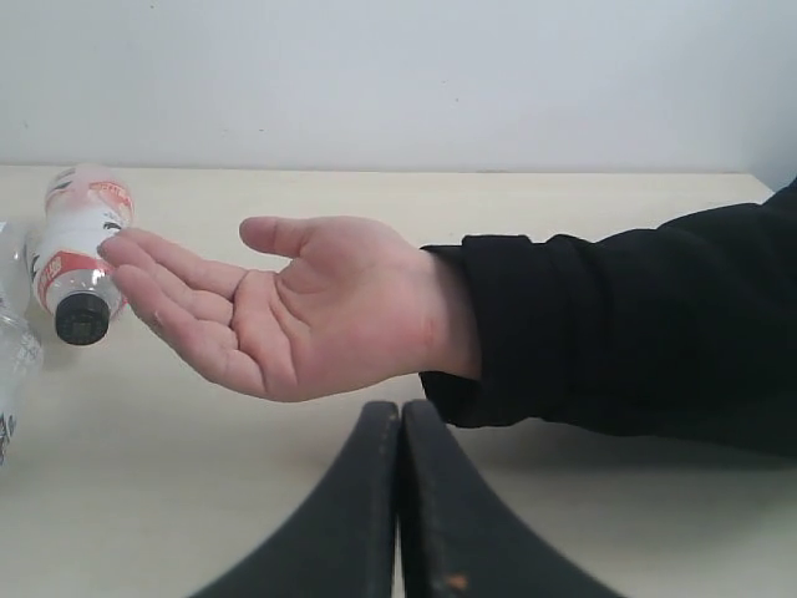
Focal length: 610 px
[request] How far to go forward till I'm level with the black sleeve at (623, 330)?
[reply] Something like 13 cm.
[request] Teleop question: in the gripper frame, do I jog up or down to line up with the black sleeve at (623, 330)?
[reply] Move the gripper down.
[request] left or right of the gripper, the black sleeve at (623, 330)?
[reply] Right.
